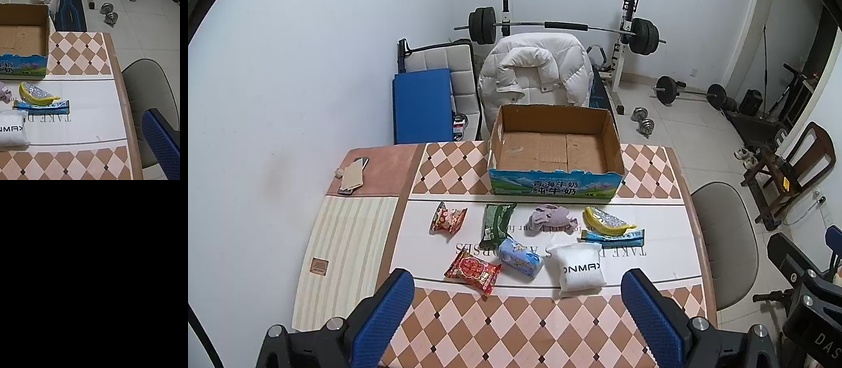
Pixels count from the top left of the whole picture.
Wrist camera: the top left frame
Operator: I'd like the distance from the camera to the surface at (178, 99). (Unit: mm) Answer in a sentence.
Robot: The surface at (178, 99) is at a depth of 1633 mm.
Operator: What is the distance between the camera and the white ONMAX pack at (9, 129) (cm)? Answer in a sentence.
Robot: Relative to the camera, the white ONMAX pack at (9, 129) sits at a depth of 50.2 cm.
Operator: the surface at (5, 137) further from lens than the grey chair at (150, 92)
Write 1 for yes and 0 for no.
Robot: 0
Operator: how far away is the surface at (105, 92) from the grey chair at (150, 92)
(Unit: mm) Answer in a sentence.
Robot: From the grey chair at (150, 92) to the surface at (105, 92) it is 153 mm.
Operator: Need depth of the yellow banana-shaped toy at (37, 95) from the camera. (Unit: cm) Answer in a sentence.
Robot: Relative to the camera, the yellow banana-shaped toy at (37, 95) sits at a depth of 60.8 cm.
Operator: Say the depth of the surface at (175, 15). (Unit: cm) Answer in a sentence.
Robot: The depth of the surface at (175, 15) is 233.3 cm.
